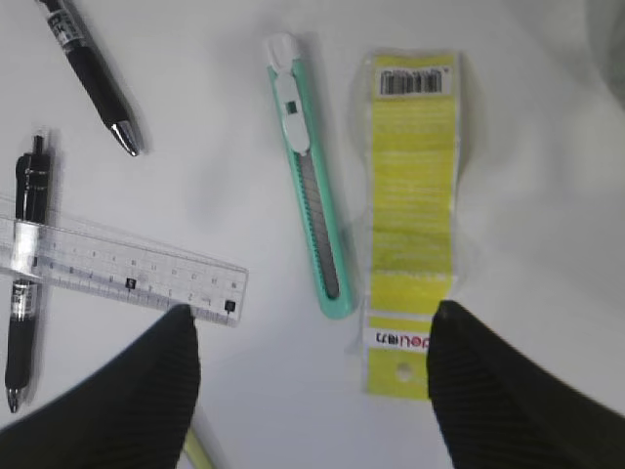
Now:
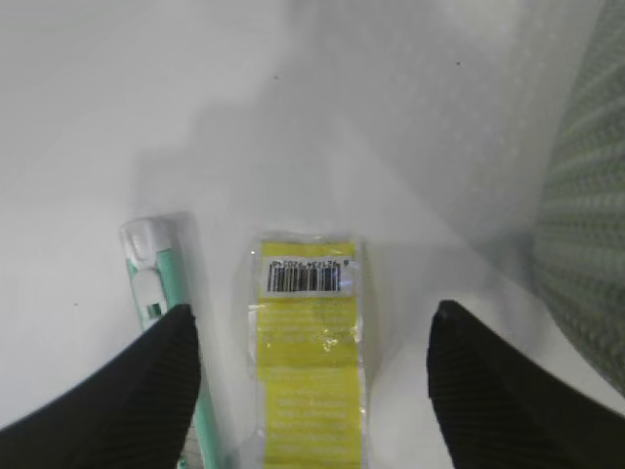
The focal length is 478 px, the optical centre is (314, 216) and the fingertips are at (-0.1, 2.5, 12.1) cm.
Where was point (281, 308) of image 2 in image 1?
[392, 106]
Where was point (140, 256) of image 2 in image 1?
[279, 63]
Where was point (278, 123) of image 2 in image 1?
out of view
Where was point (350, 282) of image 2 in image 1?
[449, 85]
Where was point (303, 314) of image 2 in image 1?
[410, 110]
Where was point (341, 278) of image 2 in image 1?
[441, 82]
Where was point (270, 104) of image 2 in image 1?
out of view
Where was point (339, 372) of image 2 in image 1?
[438, 154]
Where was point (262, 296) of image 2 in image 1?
[376, 97]
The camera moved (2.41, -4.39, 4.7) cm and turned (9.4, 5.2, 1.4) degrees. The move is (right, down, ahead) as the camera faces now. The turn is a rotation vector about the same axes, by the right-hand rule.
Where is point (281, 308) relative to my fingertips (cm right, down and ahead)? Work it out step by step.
Same point in image 1: (392, 106)
Lens distortion: small
Without the rotation = (392, 106) rotated by (-9.4, -5.2, -1.4) degrees = (345, 186)
Shift in y = 186 − 308 = -122 px
Pixels from centre = 186 − 216 = -30 px
Depth = (focal length × move down − pixels from centre × move ahead) ÷ shift = (478 × (-4.39) − (-30) × 4.7) ÷ (-122) = (-2098.42 − (-141)) ÷ (-122) = -1957.42 ÷ (-122) = 16.0 cm
Right of the camera = (x − centre x) × depth ÷ focal length = (281 − 314) × 16.0 ÷ 478 = -1.1 cm
Down from the camera = (y − centre y) × depth ÷ focal length = (308 − 216) × 16.0 ÷ 478 = 3.1 cm
From the fingertips = (right, down, depth) − fingertips = (-1.1, 3.1, 16.0) − (-0.1, 2.5, 12.1) = (-1.0, 0.6, 3.9) cm
Would closing now pinch that exact spot? no
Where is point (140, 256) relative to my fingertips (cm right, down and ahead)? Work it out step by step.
Same point in image 1: (279, 63)
Lens distortion: small
Without the rotation = (279, 63) rotated by (-9.4, -5.2, -1.4) degrees = (234, 146)
Shift in y = 146 − 256 = -110 px
Pixels from centre = 146 − 216 = -70 px
Depth = (focal length × move down − pixels from centre × move ahead) ÷ shift = (478 × (-4.39) − (-70) × 4.7) ÷ (-110) = (-2098.42 − (-329)) ÷ (-110) = -1769.42 ÷ (-110) = 16.1 cm
Right of the camera = (x − centre x) × depth ÷ focal length = (140 − 314) × 16.1 ÷ 478 = -5.9 cm
Down from the camera = (y − centre y) × depth ÷ focal length = (256 − 216) × 16.1 ÷ 478 = 1.3 cm
From the fingertips = (right, down, depth) − fingertips = (-5.9, 1.3, 16.1) − (-0.1, 2.5, 12.1) = (-5.8, -1.2, 4.0) cm
Would closing now pinch that exact spot? no
